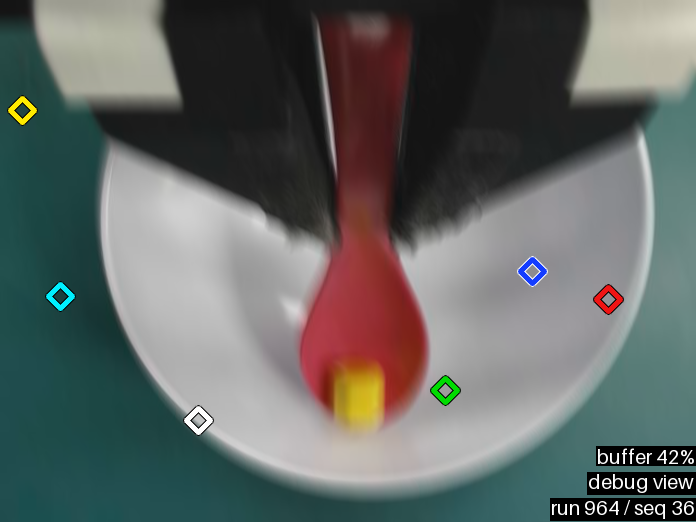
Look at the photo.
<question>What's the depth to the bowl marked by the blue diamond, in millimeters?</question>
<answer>233</answer>
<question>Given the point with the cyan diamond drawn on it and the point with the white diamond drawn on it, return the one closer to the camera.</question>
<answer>point with the white diamond drawn on it</answer>
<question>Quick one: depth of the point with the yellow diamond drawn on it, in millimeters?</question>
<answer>249</answer>
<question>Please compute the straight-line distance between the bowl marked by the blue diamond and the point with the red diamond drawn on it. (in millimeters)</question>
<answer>31</answer>
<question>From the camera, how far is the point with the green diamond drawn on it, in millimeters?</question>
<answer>233</answer>
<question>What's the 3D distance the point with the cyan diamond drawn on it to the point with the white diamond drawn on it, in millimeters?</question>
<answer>92</answer>
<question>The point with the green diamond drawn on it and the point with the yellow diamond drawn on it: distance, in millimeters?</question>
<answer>176</answer>
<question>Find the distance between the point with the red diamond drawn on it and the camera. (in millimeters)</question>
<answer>207</answer>
